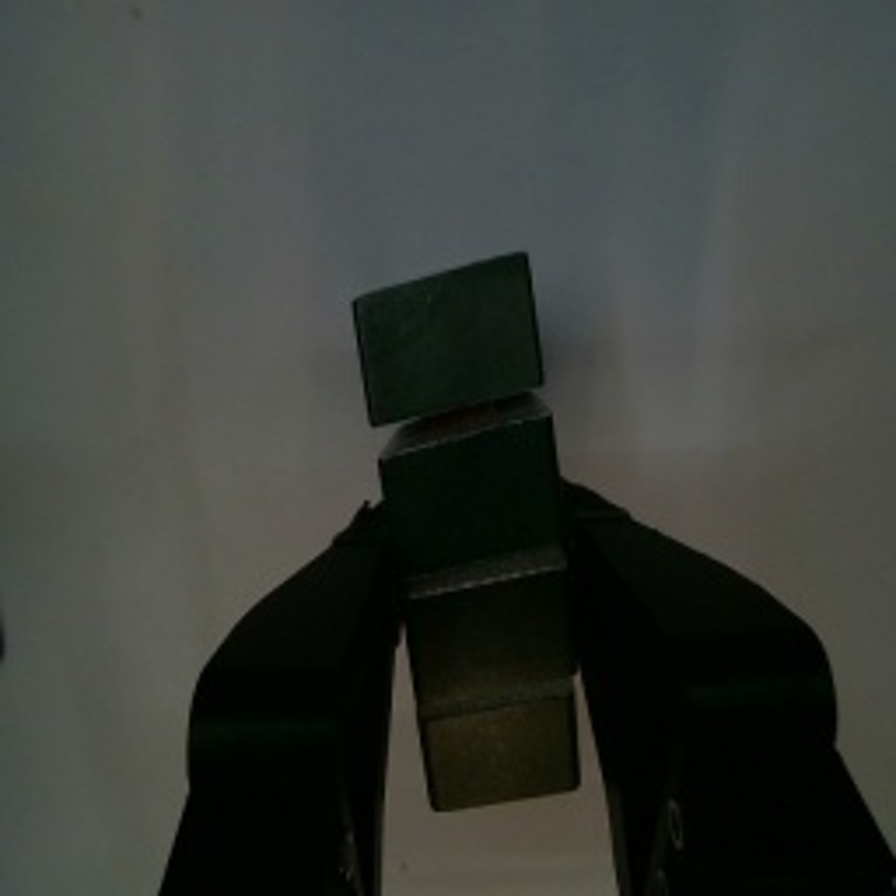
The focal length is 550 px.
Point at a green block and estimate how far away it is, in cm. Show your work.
Location: (456, 351)
Opposite edges: (363, 360), (536, 320)
Size in pixels = √((536 - 363)² + (360 - 320)²) = 178 px
Physical size ≈ 3.0 cm
Distance = focal length · physical size / size in pixels = 550 · 3.0 / 178 = 9.3 cm
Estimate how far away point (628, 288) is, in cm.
16.6
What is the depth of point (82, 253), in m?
0.174
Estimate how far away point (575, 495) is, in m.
0.128
